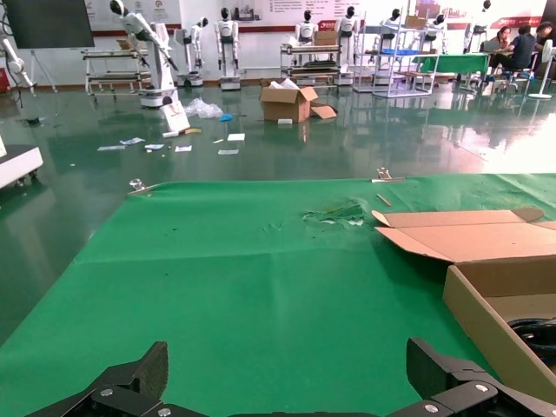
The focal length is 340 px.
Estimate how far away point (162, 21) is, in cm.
518.6
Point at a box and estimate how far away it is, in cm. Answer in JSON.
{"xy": [413, 22], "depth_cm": 436.9}
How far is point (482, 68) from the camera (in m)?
4.861
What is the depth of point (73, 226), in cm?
204.2
